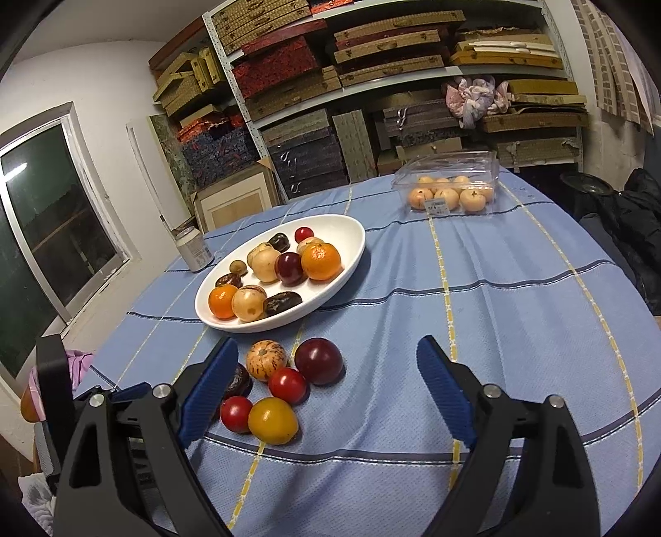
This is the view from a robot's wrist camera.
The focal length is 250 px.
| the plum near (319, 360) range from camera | 19.0 cm |
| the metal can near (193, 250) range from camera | 49.7 cm |
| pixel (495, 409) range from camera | 5.8 cm |
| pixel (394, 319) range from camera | 23.3 cm |
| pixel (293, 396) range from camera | 18.5 cm |
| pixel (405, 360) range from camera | 19.4 cm |
